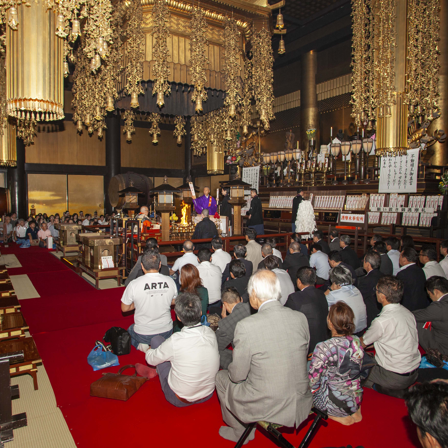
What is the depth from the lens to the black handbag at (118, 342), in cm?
339.3
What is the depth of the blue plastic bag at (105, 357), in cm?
322.1
